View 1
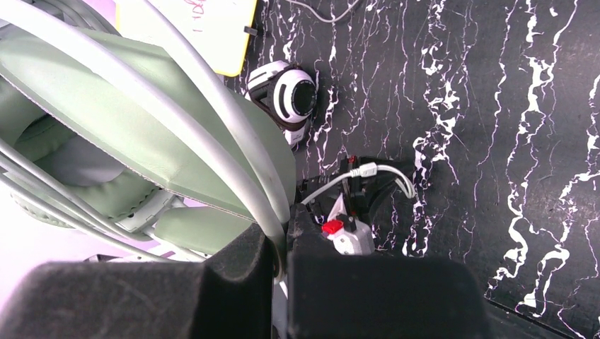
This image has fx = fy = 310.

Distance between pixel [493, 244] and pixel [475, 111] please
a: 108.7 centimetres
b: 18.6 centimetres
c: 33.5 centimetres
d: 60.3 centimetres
b
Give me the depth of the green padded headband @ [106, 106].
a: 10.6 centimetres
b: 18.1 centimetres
a
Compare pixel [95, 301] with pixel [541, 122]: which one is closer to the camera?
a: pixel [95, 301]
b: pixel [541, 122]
a
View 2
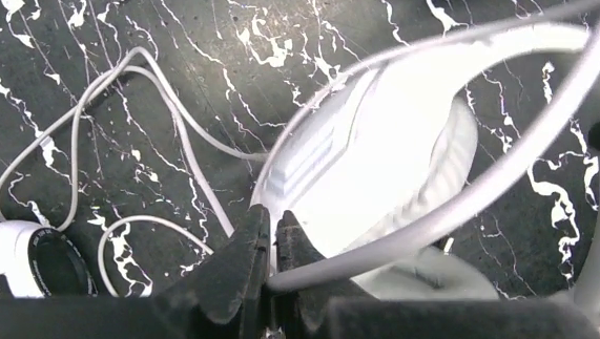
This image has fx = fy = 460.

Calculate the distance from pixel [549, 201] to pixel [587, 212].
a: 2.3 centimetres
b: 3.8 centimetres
b
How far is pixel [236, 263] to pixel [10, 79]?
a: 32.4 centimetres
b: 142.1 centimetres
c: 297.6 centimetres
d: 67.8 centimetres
a
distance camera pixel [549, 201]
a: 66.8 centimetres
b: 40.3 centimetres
b
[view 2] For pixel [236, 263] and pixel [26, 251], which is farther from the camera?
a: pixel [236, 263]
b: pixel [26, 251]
b
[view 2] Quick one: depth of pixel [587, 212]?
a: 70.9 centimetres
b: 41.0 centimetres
b
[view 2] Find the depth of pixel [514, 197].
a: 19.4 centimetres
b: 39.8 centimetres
b
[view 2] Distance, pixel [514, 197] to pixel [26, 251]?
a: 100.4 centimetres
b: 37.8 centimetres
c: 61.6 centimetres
b
